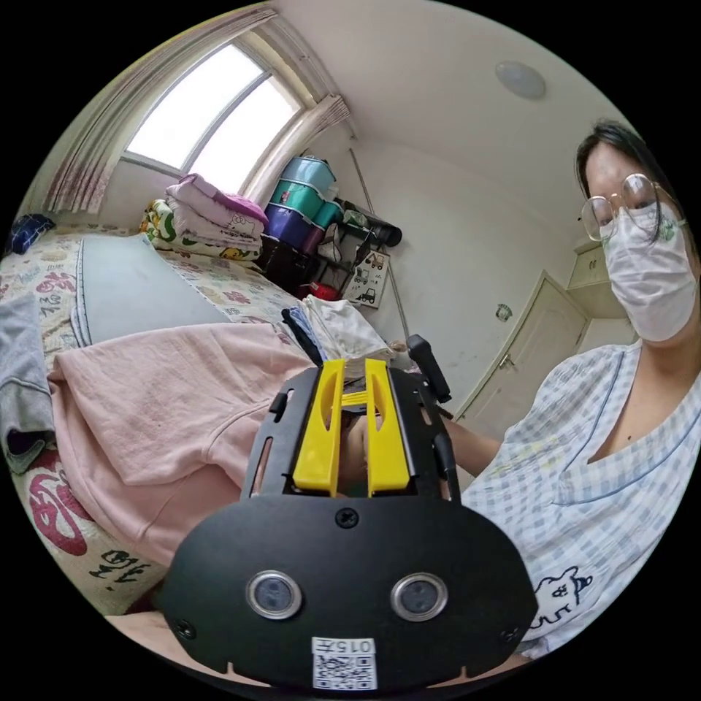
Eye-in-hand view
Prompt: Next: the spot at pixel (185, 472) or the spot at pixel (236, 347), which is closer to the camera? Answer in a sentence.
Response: Of the spot at pixel (185, 472) and the spot at pixel (236, 347), the camera is closer to the spot at pixel (185, 472).

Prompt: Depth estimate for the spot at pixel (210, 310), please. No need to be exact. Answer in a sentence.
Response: In camera coordinates, the spot at pixel (210, 310) has a depth of 80 cm.

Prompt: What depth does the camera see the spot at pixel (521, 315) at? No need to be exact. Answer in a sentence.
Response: Looking through the camera, the spot at pixel (521, 315) is about 242 cm away.

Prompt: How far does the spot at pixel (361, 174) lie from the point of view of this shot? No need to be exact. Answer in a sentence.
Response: The camera sees the spot at pixel (361, 174) at a depth of 276 cm.

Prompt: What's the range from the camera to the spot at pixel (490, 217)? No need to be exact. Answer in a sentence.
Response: The spot at pixel (490, 217) has a depth from the camera of 229 cm.

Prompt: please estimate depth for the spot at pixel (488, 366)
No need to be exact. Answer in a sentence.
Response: Looking through the camera, the spot at pixel (488, 366) is about 273 cm away.

